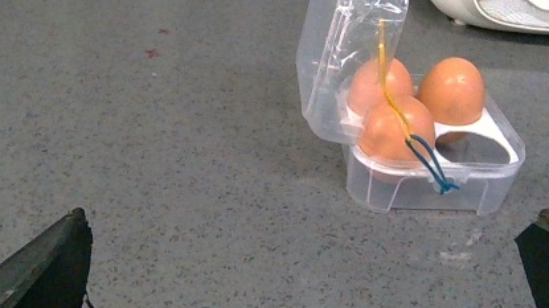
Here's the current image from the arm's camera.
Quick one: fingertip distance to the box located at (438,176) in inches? About 8.0 inches.
